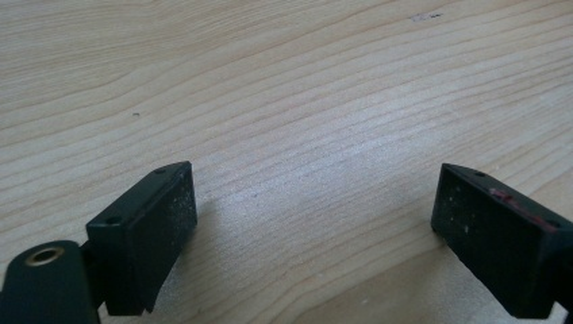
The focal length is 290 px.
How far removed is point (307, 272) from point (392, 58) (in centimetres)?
10.6

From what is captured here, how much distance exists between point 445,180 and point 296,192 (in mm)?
49

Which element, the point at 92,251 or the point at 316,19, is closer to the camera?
the point at 92,251

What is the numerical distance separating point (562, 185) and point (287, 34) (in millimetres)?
133

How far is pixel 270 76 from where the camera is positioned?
13.4 cm

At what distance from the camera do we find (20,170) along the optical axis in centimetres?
11.2

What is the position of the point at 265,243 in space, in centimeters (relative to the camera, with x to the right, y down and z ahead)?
(-0.7, 2.8, 10.1)

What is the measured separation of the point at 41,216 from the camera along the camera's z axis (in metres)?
0.10

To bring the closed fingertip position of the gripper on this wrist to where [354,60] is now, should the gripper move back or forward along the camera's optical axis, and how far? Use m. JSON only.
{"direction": "forward", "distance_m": 0.026}

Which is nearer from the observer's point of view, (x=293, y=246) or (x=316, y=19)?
(x=293, y=246)

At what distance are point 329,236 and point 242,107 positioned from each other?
0.07 metres

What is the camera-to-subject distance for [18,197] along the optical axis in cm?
10.7

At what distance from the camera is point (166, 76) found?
134 mm

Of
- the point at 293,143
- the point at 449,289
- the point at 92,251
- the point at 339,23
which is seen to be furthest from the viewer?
the point at 339,23

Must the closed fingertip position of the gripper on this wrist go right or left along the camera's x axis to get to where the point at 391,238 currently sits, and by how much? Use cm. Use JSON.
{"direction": "right", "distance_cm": 2.7}

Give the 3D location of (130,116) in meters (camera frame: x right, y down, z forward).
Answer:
(-0.066, -0.019, 0.124)

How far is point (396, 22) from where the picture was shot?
0.15 meters

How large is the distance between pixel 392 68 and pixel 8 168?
6.51 inches

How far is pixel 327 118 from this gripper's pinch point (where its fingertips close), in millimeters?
29

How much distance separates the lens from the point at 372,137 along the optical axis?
0.395 feet

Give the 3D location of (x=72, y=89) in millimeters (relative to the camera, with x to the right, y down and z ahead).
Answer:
(-96, -32, 130)

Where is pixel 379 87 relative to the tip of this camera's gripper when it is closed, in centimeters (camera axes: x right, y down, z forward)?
(3.2, -4.1, 1.9)

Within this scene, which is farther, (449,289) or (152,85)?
(152,85)

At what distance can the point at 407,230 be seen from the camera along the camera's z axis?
10.3cm

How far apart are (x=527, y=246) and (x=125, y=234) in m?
0.08

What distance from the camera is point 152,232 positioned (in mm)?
66

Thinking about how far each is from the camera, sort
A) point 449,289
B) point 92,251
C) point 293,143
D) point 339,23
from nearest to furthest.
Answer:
point 92,251, point 449,289, point 293,143, point 339,23
